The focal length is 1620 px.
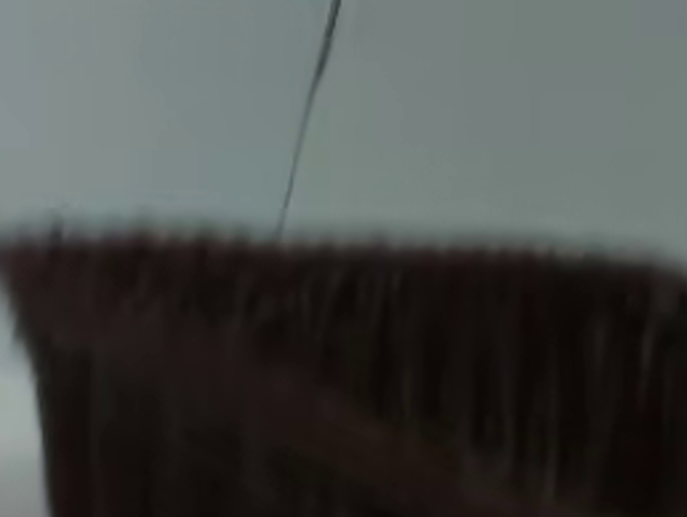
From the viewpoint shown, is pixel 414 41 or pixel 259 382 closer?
pixel 259 382

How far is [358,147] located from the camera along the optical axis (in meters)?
0.81

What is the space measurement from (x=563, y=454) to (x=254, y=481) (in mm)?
303

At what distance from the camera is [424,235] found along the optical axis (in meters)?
0.86

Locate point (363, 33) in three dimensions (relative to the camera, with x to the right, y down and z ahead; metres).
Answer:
(0.010, -0.110, 0.789)

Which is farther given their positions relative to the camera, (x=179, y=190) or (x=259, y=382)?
(x=179, y=190)

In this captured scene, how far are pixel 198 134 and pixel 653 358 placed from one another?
23.0 centimetres

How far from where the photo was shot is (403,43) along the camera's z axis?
0.81 metres

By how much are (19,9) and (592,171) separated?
1.223 feet

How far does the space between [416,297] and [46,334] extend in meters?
0.20

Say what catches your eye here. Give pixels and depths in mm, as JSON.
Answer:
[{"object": "basket", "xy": [507, 515], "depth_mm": 343}]

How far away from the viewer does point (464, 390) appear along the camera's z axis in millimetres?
637

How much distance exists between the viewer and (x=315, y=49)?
77.7 cm

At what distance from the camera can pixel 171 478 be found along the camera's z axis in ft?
1.37

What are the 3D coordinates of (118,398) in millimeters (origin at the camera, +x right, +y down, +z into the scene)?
(-59, 37, 424)

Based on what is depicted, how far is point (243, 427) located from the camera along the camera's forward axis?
39.3 cm

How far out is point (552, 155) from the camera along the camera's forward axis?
897 millimetres
